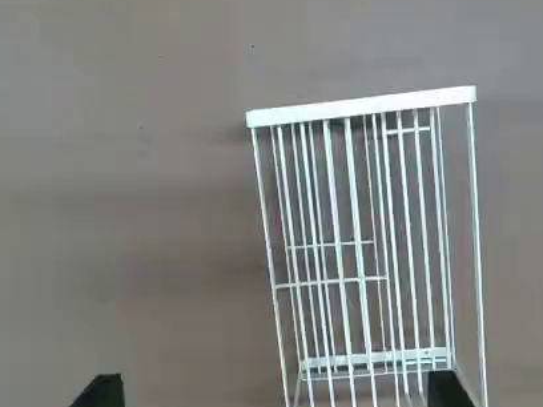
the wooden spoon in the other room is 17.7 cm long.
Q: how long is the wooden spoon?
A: the wooden spoon is 17.7 cm long.
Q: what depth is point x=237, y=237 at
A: 60.2 cm
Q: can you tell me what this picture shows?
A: a white wire rack with lots of thin bars sits against a plain greyish-brown surface, with two black gripper tips poking in at the bottom edge.
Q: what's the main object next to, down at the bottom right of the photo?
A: a black gripper finger
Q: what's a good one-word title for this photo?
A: rack
